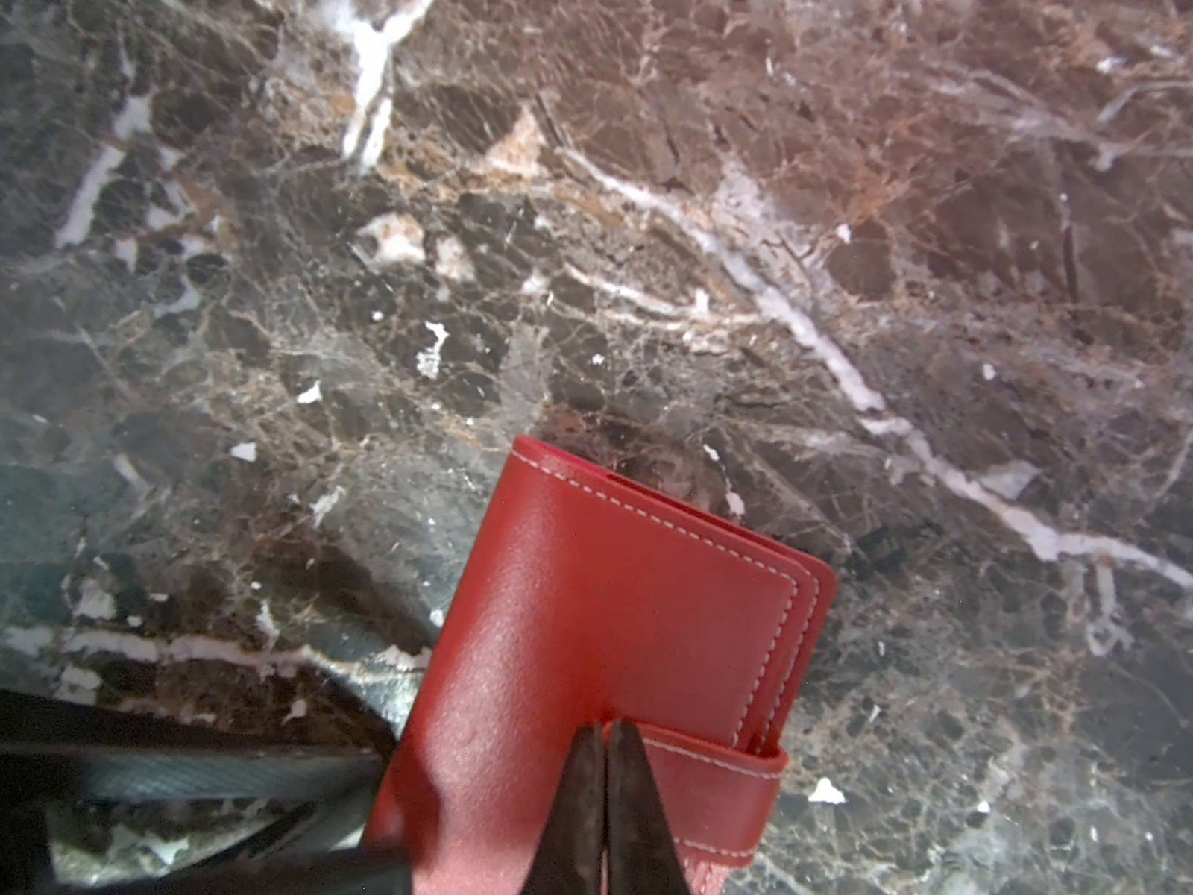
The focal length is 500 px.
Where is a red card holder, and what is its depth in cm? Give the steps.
Location: (628, 607)
Edges: (435, 651), (779, 783)
Apparent size = √((779 - 435)² + (783 - 651)²) = 368 px
True size ≈ 7.7 cm
Distance from the camera = focal length × true size / apparent size = 500 × 7.7 / 368 = 10.5 cm
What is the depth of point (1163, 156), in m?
0.118
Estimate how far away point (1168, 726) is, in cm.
12.2
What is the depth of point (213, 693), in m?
0.123
